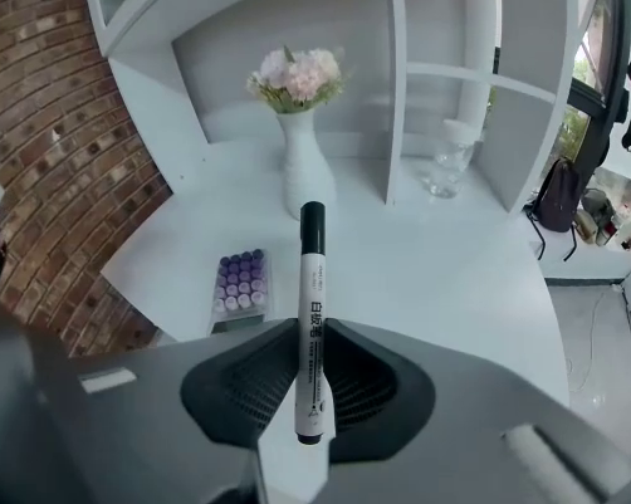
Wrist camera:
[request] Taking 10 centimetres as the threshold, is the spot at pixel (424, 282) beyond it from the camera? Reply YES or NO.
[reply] YES
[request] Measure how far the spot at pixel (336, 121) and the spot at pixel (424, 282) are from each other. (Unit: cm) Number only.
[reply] 54
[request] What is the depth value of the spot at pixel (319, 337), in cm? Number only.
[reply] 11
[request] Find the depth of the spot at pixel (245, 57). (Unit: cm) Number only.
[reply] 40
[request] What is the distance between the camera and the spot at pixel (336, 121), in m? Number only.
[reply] 0.52
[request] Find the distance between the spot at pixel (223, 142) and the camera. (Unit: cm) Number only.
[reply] 62
